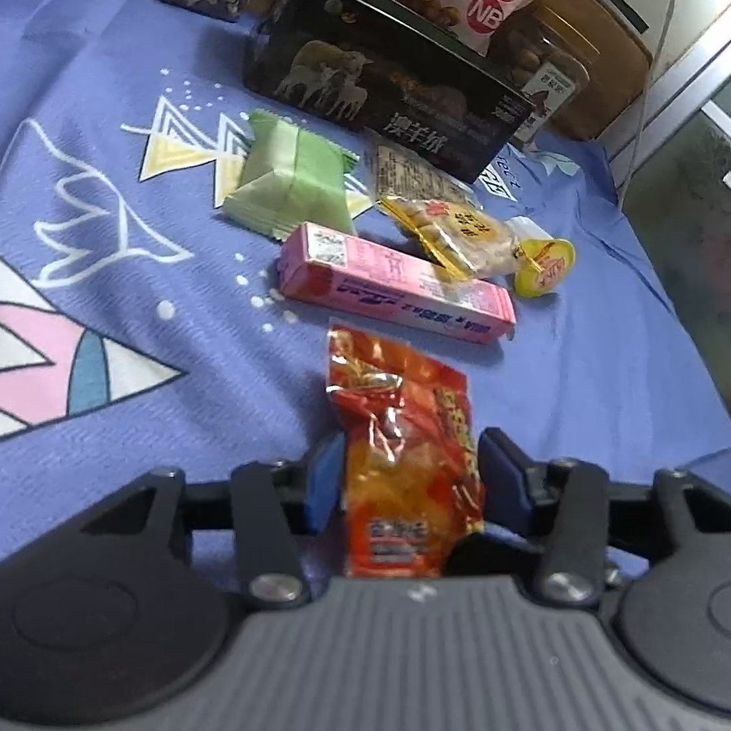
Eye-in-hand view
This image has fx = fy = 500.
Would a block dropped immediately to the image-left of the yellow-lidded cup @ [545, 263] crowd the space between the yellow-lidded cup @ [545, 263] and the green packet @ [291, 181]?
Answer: yes
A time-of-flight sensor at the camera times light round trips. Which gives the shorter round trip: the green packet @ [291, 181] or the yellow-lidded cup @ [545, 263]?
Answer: the green packet
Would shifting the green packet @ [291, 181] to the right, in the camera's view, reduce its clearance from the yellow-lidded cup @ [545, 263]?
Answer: yes
